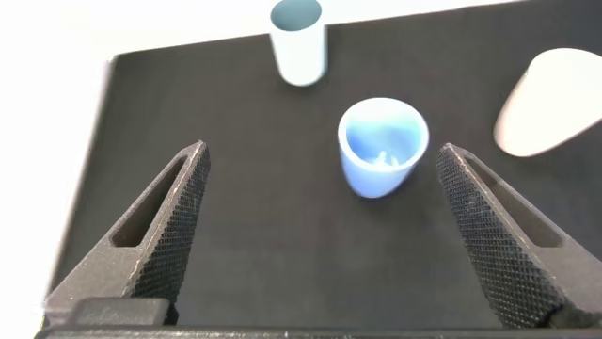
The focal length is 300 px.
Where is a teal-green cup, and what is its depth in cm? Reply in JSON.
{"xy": [298, 41], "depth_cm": 36.4}
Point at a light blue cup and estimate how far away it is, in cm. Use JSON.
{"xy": [381, 146], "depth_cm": 34.4}
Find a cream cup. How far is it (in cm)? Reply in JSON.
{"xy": [550, 102], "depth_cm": 27.9}
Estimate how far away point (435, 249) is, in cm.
32.6
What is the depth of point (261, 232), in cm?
36.2
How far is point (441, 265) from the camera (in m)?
0.32
